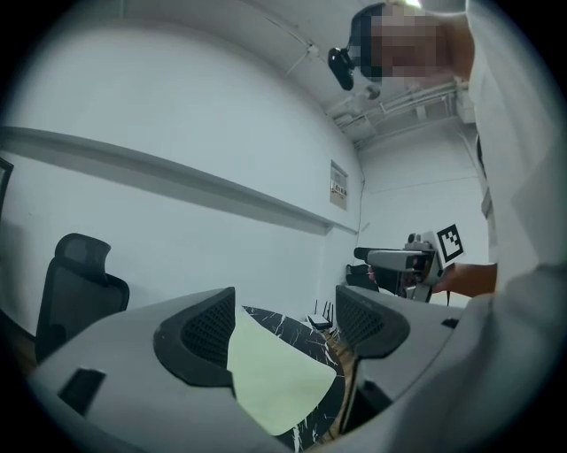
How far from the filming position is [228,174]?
2.381ft

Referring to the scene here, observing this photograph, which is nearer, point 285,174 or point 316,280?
point 285,174

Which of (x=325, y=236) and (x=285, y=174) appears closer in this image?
(x=285, y=174)

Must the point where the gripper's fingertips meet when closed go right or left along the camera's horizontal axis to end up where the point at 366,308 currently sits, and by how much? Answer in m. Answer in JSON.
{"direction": "right", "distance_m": 0.034}

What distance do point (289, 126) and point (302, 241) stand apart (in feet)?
3.55

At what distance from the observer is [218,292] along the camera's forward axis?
0.241ft

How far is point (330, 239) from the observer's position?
146.1cm

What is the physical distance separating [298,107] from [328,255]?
65.22 inches

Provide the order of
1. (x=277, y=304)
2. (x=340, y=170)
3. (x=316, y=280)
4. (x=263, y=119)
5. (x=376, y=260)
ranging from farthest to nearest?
(x=340, y=170), (x=316, y=280), (x=277, y=304), (x=263, y=119), (x=376, y=260)

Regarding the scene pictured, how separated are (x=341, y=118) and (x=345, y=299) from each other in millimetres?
2297

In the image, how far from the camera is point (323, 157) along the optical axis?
52.78 inches

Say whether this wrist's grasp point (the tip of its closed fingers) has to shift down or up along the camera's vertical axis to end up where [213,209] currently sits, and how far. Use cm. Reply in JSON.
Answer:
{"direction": "up", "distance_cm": 15.9}

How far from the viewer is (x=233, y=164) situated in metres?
0.75

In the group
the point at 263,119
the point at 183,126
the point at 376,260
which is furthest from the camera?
the point at 263,119

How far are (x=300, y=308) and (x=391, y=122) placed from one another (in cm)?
295.0

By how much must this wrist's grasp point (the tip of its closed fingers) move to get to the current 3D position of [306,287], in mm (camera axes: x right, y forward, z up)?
(205, 1181, -590)

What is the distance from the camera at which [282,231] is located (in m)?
1.13

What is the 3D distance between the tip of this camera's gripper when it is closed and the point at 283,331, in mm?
649

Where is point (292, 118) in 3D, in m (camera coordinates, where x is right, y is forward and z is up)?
(0.072, 1.080, 1.036)

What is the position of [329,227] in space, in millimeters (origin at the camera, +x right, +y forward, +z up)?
(506, 1501, -26)

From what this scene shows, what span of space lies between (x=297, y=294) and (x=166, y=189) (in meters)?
1.34

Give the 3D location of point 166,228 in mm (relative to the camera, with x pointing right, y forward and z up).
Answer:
(-689, 630, -18)

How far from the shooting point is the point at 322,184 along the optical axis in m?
1.28

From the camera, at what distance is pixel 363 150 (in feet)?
6.62

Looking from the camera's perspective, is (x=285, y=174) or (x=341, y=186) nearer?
(x=285, y=174)

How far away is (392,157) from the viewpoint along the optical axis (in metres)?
1.62

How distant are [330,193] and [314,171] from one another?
298 millimetres
